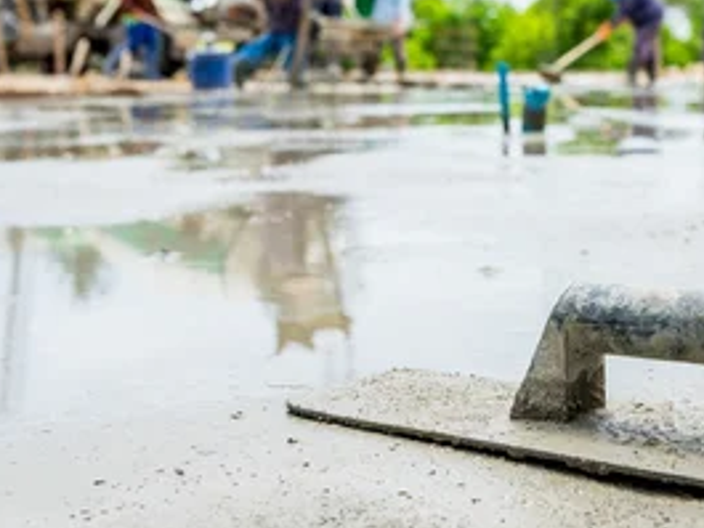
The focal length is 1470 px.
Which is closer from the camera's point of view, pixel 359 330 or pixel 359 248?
pixel 359 330

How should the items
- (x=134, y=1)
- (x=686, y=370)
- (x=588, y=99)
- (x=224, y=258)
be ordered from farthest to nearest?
(x=134, y=1)
(x=588, y=99)
(x=224, y=258)
(x=686, y=370)

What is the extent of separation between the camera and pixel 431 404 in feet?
9.06

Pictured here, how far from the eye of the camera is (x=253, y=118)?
1331 cm

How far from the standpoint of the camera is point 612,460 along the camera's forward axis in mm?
2350

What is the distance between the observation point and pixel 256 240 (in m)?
5.22

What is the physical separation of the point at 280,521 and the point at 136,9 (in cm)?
2187

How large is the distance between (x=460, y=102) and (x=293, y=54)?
544cm

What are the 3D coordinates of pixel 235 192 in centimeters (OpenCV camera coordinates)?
(-54, -33, 684)

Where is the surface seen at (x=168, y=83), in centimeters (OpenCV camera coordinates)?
(-294, -292, 2388)

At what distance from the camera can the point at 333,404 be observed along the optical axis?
2801 millimetres

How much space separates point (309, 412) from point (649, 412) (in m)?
0.63

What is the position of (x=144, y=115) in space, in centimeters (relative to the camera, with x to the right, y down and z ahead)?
(-198, -143, 1427)

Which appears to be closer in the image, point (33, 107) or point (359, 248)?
point (359, 248)

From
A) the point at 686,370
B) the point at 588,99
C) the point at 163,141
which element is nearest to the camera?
the point at 686,370

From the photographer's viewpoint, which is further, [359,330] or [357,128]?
[357,128]

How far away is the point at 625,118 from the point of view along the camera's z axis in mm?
12250

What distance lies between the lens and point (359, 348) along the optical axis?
3417 millimetres

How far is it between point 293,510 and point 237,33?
2419 cm

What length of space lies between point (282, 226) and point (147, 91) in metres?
15.7

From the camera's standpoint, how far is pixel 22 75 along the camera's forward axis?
30225mm

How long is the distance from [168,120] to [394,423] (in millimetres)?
10779

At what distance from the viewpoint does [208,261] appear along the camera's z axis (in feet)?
15.5
